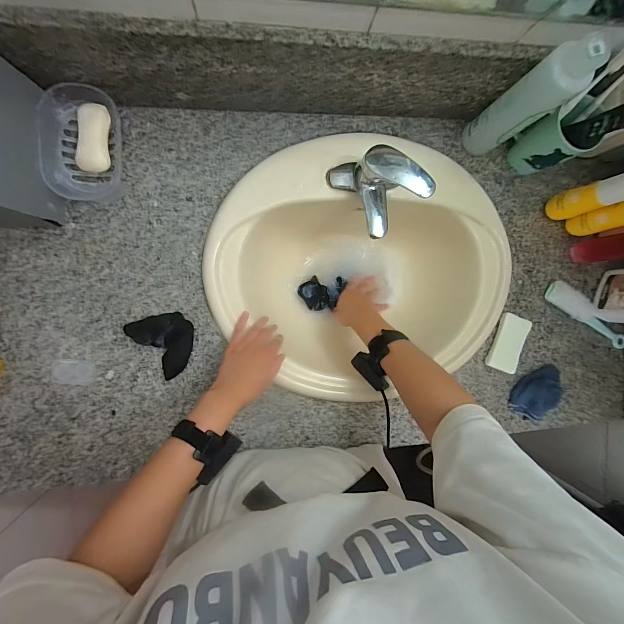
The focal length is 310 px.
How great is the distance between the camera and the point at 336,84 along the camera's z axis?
44.9cm

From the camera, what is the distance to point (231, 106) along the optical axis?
498 mm

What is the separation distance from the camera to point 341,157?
20.63 inches

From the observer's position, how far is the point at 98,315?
49.4 centimetres

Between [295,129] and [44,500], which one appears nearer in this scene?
[295,129]

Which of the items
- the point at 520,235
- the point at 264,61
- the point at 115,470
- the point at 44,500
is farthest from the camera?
the point at 44,500

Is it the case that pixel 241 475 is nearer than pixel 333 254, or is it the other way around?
pixel 241 475

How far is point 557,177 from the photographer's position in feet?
1.90

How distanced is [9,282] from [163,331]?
0.24 meters

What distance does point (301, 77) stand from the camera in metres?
0.43

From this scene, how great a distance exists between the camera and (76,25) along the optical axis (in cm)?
34.0

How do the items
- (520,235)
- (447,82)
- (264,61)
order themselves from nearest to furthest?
1. (264,61)
2. (447,82)
3. (520,235)

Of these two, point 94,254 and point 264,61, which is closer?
point 264,61

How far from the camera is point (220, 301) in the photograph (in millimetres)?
510

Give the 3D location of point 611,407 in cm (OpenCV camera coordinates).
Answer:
(60.6, 19.3, 63.2)

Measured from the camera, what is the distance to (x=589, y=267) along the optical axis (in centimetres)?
61.2

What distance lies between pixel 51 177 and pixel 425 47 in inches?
20.62

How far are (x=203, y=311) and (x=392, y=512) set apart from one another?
39.0 centimetres

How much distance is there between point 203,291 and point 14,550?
75.2cm

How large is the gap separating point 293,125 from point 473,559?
0.59 metres

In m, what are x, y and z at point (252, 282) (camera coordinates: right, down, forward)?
(-0.106, -0.053, 0.558)

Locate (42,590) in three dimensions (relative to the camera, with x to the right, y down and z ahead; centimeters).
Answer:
(-21.0, 21.7, 24.3)

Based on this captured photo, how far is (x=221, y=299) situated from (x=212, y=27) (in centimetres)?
34.3
